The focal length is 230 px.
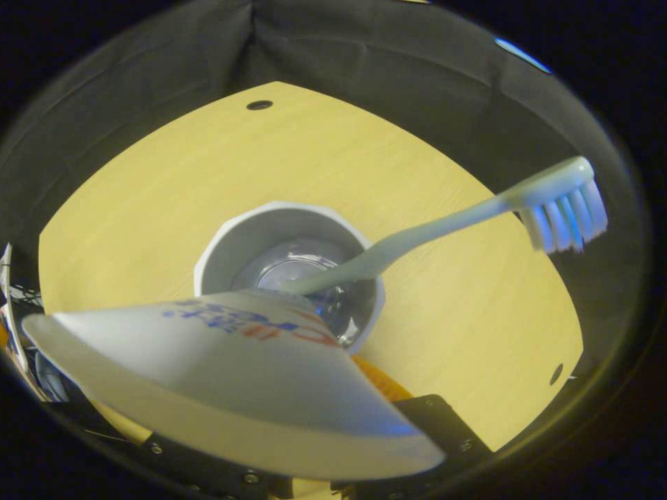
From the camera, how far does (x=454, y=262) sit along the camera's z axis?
10.23 inches

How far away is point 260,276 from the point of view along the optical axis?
150 millimetres

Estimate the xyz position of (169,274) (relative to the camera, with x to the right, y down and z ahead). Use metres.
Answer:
(-0.194, 0.029, 0.222)

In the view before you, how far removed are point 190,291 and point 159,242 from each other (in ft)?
0.324

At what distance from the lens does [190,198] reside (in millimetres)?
273

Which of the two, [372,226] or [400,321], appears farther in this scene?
[372,226]

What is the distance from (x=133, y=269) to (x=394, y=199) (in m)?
0.372

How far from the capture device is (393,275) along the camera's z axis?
246mm

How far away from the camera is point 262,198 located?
278mm

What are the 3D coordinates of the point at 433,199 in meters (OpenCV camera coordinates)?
(0.145, -0.084, 0.303)

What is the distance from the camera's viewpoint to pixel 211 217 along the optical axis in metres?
0.261

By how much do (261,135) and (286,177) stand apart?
0.466 feet

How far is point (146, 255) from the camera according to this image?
0.752 feet

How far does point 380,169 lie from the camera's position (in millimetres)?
321

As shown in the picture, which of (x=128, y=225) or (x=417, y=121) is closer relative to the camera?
(x=128, y=225)

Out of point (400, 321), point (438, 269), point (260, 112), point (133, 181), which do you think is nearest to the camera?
point (400, 321)

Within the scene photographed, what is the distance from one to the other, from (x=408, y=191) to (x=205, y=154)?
33.3 centimetres

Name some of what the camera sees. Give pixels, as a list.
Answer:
- cup (224, 239)
- pale toothbrush (454, 219)
- toothpaste tube (224, 375)
